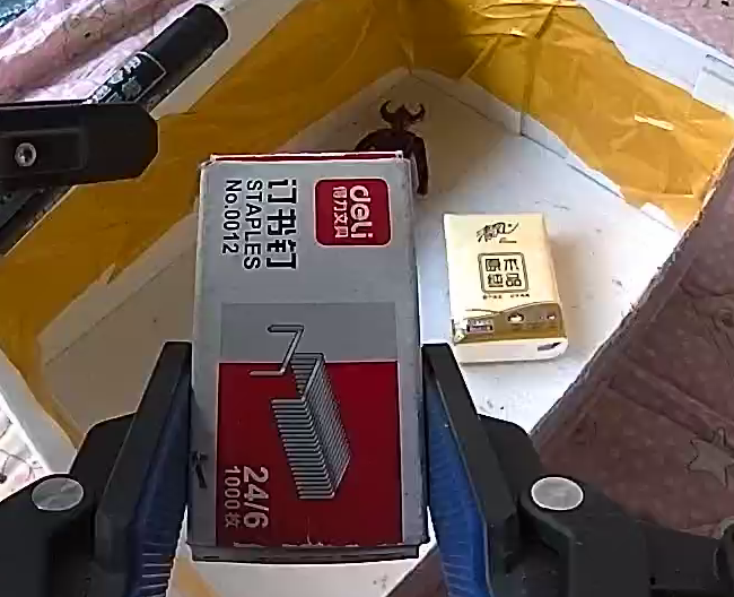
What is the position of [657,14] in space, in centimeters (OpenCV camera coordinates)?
(22.7, -20.6, 46.5)

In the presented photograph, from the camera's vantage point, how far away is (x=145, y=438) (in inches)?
3.69

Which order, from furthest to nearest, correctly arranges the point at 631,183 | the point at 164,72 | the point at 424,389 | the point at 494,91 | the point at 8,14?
the point at 8,14, the point at 494,91, the point at 631,183, the point at 164,72, the point at 424,389

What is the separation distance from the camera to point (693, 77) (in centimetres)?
28.5

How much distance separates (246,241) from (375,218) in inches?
0.88

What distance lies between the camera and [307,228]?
0.390 feet

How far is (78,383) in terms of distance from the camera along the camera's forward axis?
0.340 metres

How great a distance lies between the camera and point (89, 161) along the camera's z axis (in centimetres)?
14.9

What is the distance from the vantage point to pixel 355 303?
0.378 ft

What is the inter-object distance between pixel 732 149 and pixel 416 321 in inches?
7.40

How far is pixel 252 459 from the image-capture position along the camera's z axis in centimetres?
10.6

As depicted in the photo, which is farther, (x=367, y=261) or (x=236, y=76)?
(x=236, y=76)

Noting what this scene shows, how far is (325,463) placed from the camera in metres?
0.107

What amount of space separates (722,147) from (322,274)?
26.2 cm

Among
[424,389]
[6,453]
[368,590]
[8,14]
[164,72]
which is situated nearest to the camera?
[424,389]

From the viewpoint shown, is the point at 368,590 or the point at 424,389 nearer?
the point at 424,389

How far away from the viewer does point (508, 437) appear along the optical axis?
0.100 metres

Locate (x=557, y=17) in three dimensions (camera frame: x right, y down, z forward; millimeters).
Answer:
(98, -137, 321)

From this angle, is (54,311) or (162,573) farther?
(54,311)

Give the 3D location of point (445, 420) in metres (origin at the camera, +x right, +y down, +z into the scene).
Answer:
(0.012, 0.018, 0.104)

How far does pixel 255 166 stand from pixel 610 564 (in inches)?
3.45

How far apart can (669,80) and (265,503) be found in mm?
283

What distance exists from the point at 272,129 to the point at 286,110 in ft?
0.043
